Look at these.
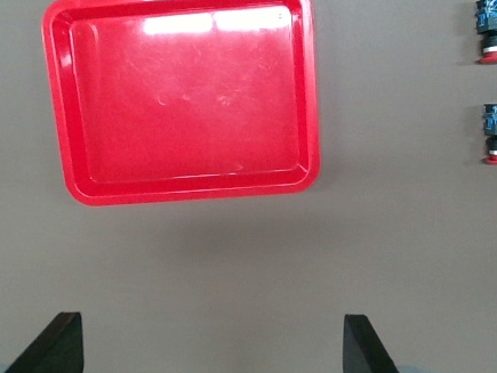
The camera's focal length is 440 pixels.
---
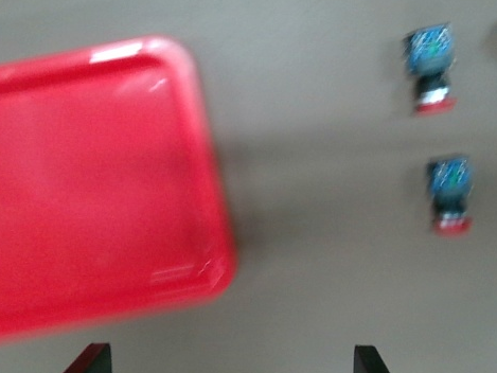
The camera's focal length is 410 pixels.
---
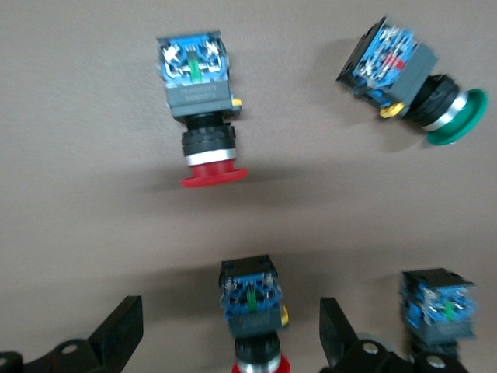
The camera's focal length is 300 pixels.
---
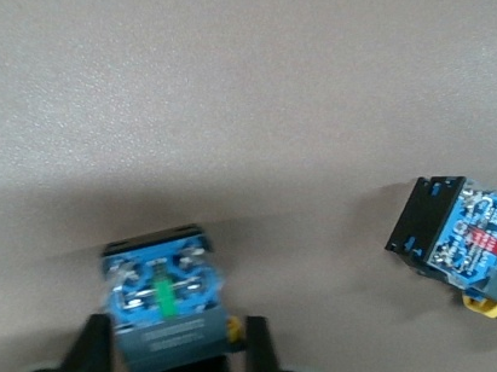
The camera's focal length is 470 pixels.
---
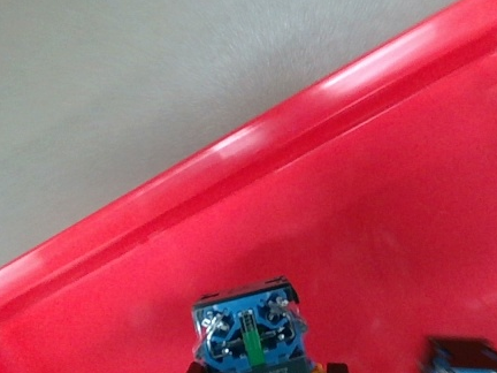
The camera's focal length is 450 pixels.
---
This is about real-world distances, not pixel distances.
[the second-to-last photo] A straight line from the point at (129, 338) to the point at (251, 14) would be 0.12 metres long.
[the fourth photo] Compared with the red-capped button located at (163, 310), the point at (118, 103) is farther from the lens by 0.02 metres.
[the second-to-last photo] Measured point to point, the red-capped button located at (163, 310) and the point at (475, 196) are 0.11 metres apart.
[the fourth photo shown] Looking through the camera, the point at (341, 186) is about 0.18 metres away.
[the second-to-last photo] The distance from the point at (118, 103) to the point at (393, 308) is 0.13 metres.
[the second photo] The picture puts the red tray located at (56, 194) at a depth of 0.42 metres.
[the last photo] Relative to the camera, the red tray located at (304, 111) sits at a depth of 0.17 metres.
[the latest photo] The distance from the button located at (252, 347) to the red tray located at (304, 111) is 0.09 metres.
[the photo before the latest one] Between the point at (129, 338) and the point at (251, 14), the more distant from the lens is the point at (251, 14).
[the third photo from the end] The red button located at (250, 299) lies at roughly 0.18 metres from the camera.
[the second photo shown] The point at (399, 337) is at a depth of 0.49 metres.
